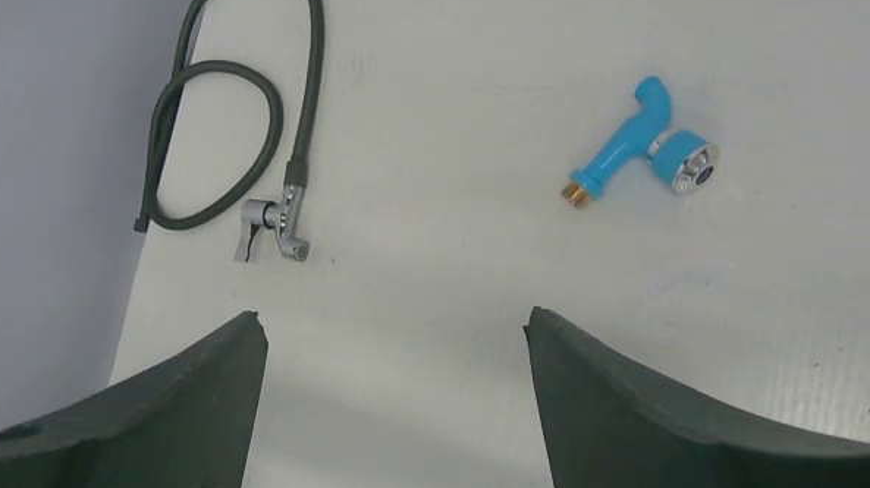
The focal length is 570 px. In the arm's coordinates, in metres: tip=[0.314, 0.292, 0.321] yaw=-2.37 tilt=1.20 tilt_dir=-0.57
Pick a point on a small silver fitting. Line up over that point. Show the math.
Small silver fitting: pixel (278, 217)
Where the gripper would land: (614, 372)
Offset right in the image ≈ -0.298 m
Offset up in the image ≈ 0.156 m
Image right, in the arm's axes = (cos(yaw), sin(yaw)) = (cos(-2.37), sin(-2.37)) = (-0.717, -0.697)
Image up, in the arm's axes = (-sin(yaw), cos(yaw)) = (0.697, -0.717)
Move = offset right · image right + offset up · image up = -0.298 · (-0.717, -0.697) + 0.156 · (0.697, -0.717) = (0.322, 0.096) m
Target = tip + move = (0.314, 0.292) + (0.322, 0.096) = (0.636, 0.388) m
Distance to move = √(0.322² + 0.096²) = 0.336 m
Lined up before moving (within 0.02 m)? 0.336 ≥ 0.02, so no
